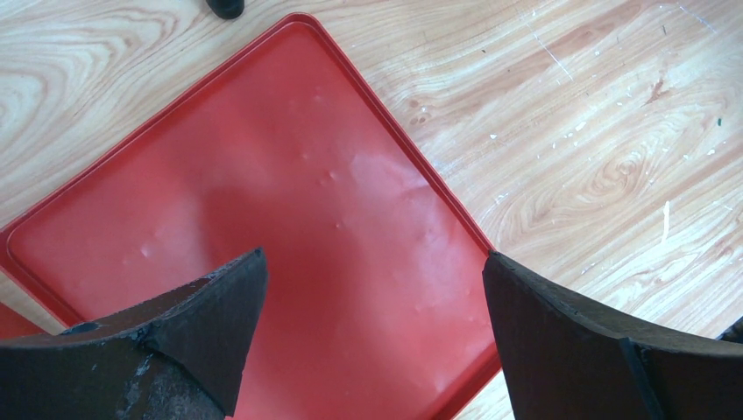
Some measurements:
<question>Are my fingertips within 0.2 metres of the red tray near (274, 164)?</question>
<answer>Yes</answer>
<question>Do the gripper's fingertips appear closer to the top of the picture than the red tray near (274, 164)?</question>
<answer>No</answer>
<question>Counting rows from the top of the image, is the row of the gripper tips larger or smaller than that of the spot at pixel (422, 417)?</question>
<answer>Smaller</answer>
